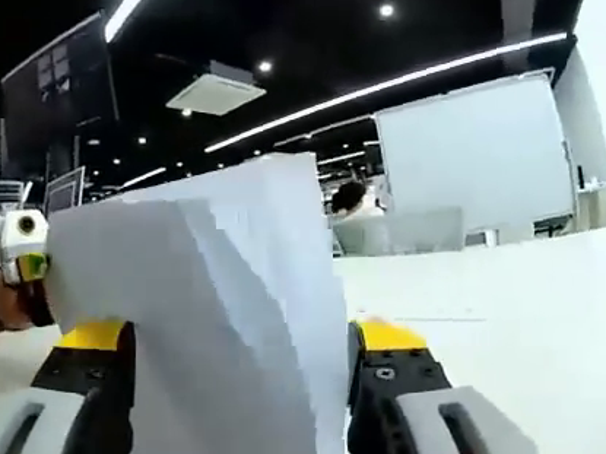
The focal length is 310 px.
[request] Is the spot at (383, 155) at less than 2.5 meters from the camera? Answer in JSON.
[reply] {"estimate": true}
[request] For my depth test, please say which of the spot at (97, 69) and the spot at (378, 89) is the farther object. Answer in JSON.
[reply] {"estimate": "spot at (378, 89)"}
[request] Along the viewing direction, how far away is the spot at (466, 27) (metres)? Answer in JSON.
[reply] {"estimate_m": 2.79}
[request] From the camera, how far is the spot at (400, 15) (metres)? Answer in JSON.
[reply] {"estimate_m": 2.66}
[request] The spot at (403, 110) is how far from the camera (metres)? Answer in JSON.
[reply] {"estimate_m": 1.26}
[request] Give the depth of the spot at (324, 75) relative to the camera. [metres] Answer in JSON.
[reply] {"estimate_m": 3.85}
